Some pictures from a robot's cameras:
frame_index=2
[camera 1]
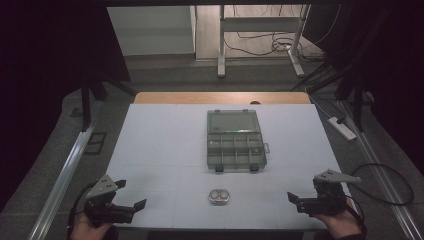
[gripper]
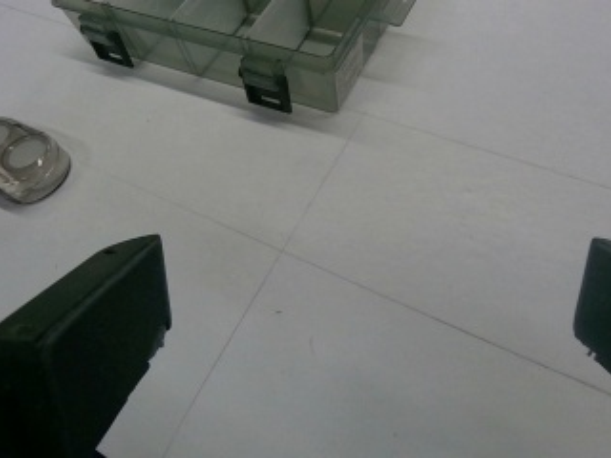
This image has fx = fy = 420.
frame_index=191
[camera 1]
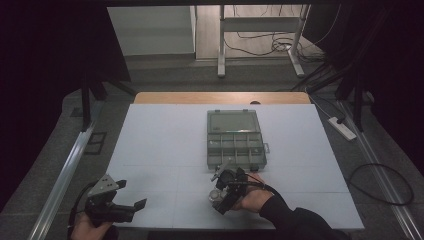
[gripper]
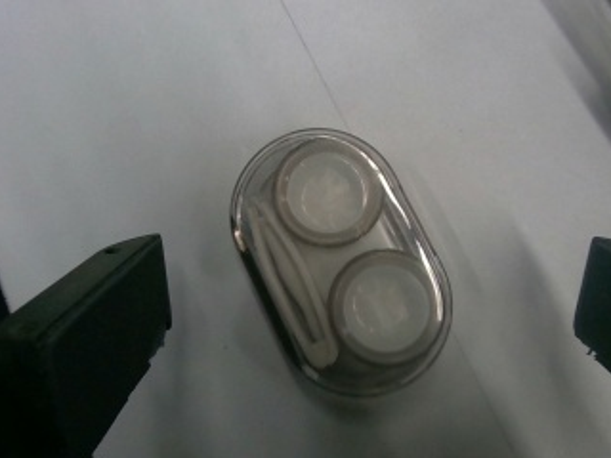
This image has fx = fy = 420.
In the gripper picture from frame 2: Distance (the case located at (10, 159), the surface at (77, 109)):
5.5 cm
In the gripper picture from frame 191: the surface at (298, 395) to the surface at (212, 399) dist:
2.3 cm
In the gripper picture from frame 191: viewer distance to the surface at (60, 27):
13.0 cm
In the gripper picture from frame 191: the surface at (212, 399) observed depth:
11.4 cm
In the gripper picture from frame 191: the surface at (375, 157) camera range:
11.3 cm
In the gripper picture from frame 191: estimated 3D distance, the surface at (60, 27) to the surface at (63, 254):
6.9 cm
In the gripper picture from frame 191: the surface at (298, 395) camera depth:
11.1 cm
